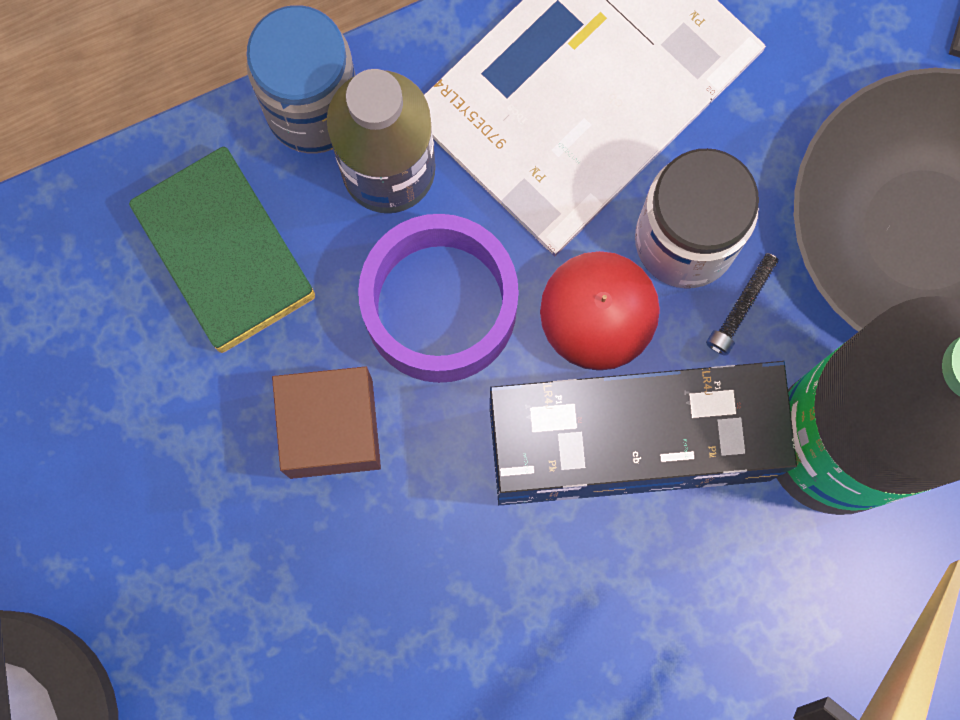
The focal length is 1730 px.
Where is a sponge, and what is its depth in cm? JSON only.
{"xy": [222, 249], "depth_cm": 103.7}
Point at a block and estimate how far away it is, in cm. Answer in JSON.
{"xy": [326, 422], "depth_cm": 99.1}
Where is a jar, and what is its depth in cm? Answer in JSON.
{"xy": [298, 74], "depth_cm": 96.7}
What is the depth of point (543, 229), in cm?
105.5
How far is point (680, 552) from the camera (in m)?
1.034
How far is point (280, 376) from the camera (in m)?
0.995
